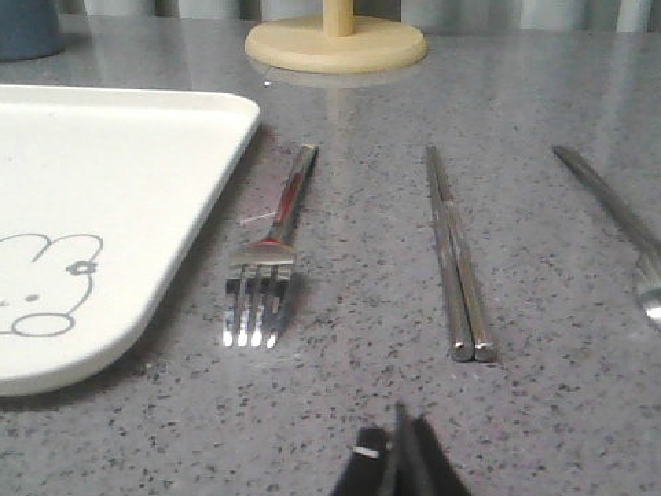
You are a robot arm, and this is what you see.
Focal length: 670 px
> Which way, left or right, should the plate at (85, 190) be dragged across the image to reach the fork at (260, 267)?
Right
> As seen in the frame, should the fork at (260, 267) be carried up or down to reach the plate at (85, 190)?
Up
